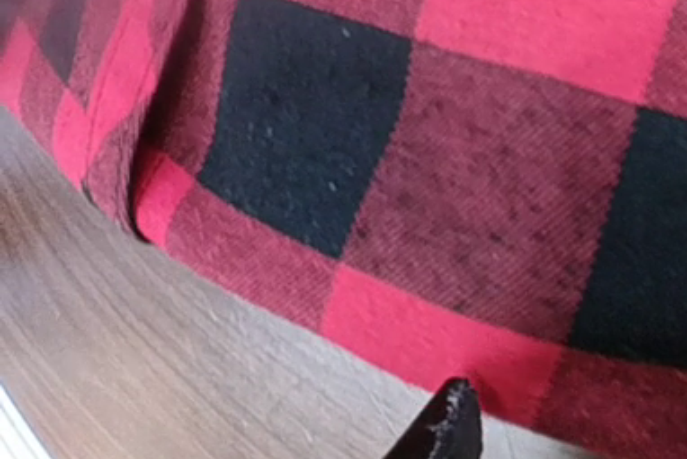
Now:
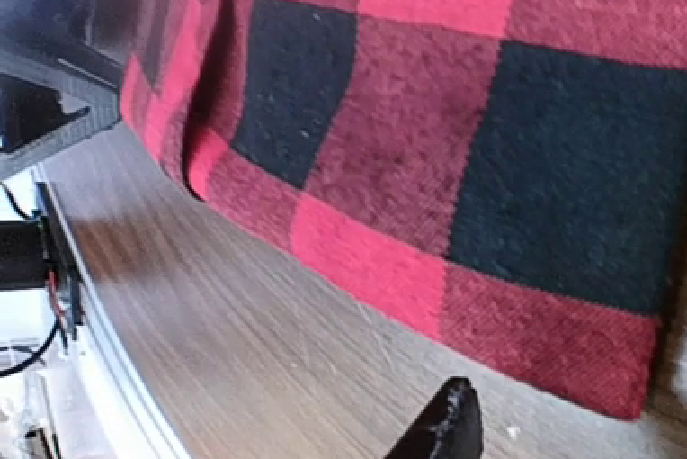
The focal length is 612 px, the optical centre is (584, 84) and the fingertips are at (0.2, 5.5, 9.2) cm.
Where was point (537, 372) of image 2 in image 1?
[651, 442]
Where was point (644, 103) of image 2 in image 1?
out of view
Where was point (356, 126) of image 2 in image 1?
[415, 185]
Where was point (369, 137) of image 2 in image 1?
[439, 202]
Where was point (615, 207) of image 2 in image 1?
out of view
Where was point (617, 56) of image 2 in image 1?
out of view
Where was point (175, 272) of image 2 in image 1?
[33, 252]
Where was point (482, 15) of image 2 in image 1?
[613, 73]
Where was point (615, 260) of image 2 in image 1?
out of view
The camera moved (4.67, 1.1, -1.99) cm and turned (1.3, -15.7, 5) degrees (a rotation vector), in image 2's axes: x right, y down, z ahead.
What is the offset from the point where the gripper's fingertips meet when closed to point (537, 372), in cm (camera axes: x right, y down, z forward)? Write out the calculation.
In image 1: (651, 442)
Lens distortion: noticeable, but triangulation still works here
With the camera's turn undone = (651, 442) rotated by (-1.3, 15.7, -5) degrees = (869, 475)
Parallax in x = 869 − 537 = 332 px
Pixels from centre = 869 − 584 = 285 px
Depth = (focal length × move right − pixels from centre × move ahead) / parallax = (612 × 4.67 − 285 × (-1.99)) / 332 = (2858.04 − (-567.15)) / 332 = 3425.19 / 332 = 10.3 cm
Right of the camera ≈ -0.9 cm
Down from the camera ≈ 5.2 cm
Offset = (right, down, depth) − fingertips = (-0.9, 5.2, 10.3) − (0.2, 5.5, 9.2) = (-1.1, -0.3, 1.1) cm
Between the fingers? maybe
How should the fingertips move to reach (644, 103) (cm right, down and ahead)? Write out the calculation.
In image 1: out of view, so can't triangulate
Depth by eye ≈ 9.3 cm
Right of the camera = (x − centre x) × depth / focal length = (644 − 584) × 9.3 / 612 = 0.9 cm
Down from the camera = (y − centre y) × depth / focal length = (103 − 84) × 9.3 / 612 = 0.3 cm
Offset = (right, down, depth) − fingertips = (0.9, 0.3, 9.3) − (0.2, 5.5, 9.2) = (0.7, -5.2, 0.1) cm
Between the fingers? no
